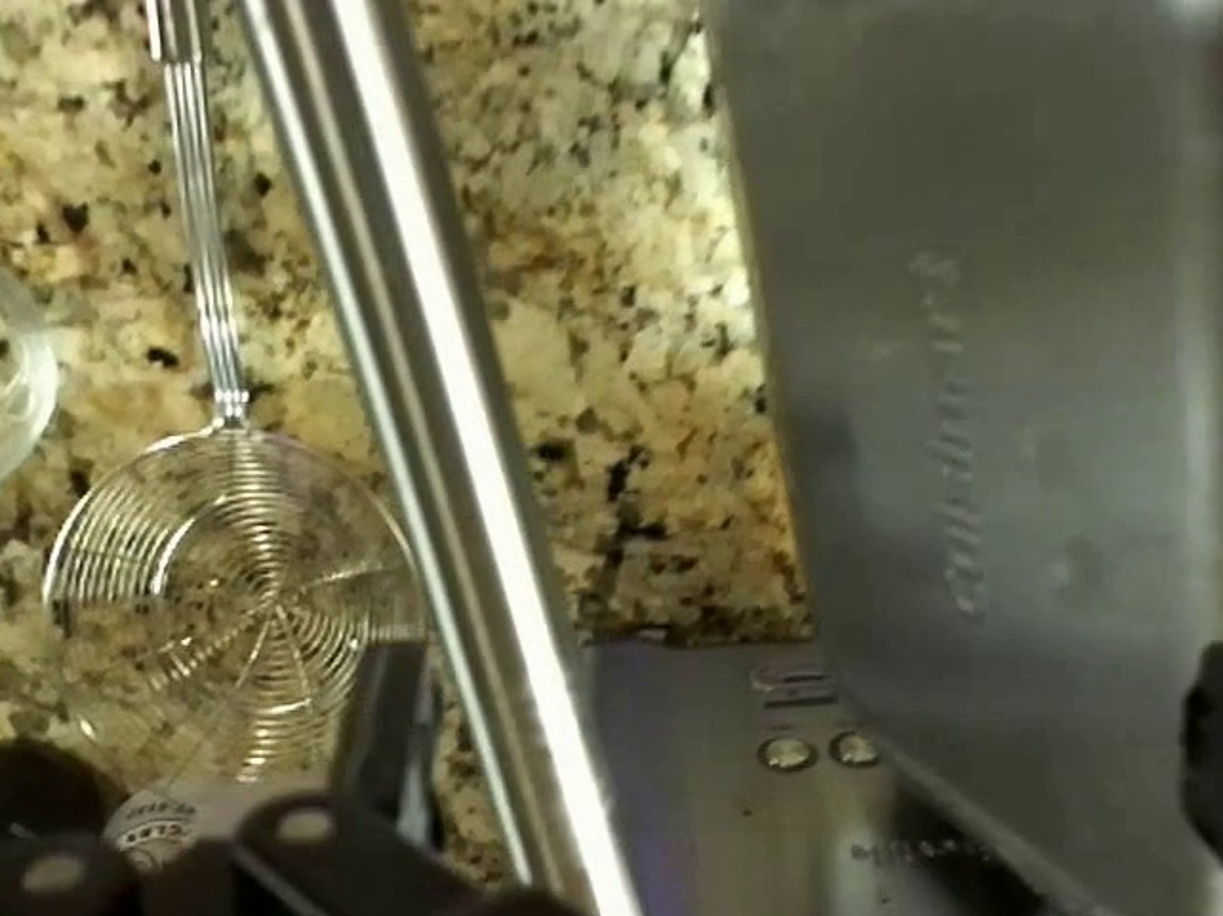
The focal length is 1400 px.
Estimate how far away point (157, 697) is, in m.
0.57
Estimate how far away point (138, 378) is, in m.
0.50
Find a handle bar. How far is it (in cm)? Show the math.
Position in the image: (423, 372)
Edge pixels: (379, 439), (505, 401)
Span in pixels = sqrt((505 - 379)^2 + (439 - 401)^2) = 132 px
Real span ≈ 1.6 cm
Depth = focal length * real span / span in pixels = 1400 * 1.6 / 132 = 17.0 cm
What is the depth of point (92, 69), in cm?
45.1
